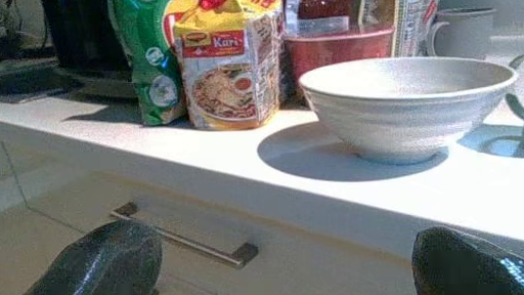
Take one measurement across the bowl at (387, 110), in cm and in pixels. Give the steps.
Physical size ≈ 13.2 cm
Edge pixels: (312, 110), (493, 110)
Apparent size = 493 - 312 = 181 px
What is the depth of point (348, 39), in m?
0.454
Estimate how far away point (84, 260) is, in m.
0.072
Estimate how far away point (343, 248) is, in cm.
31.7
